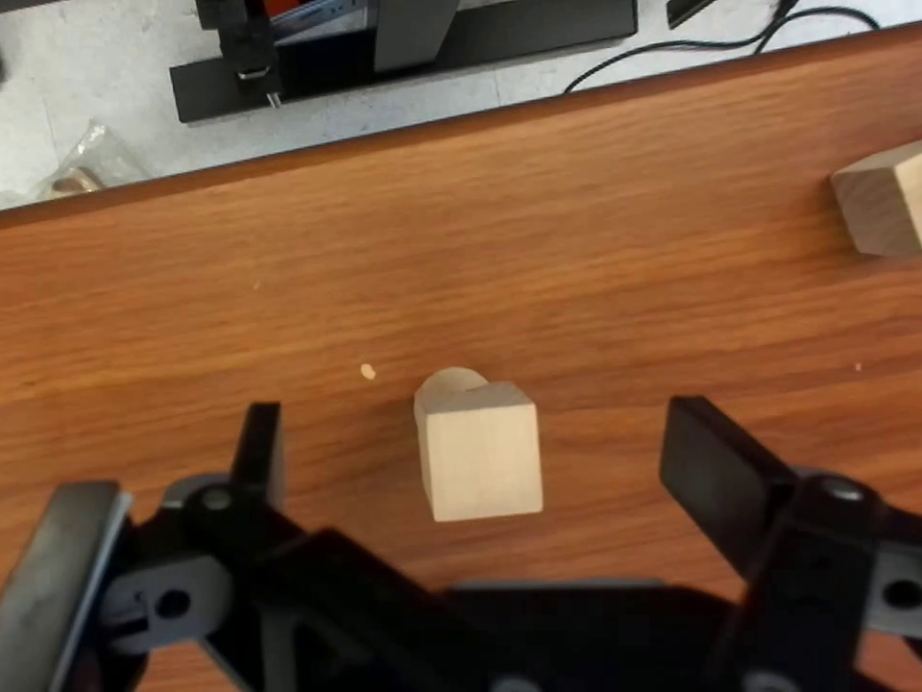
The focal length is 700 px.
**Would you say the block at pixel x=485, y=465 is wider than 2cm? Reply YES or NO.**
YES

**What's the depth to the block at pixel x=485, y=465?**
21.1cm

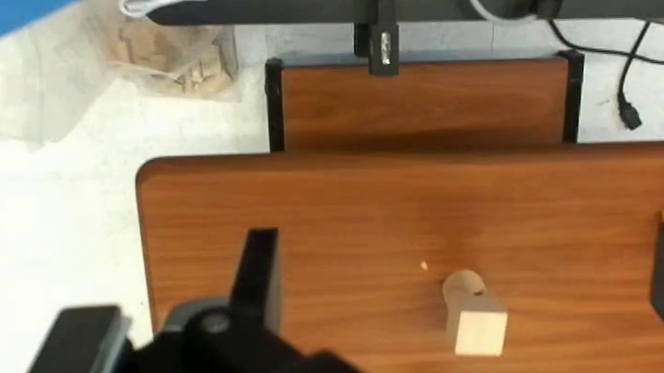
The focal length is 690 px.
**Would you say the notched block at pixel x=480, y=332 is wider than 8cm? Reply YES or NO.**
NO

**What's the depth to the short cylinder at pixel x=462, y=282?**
47.7cm

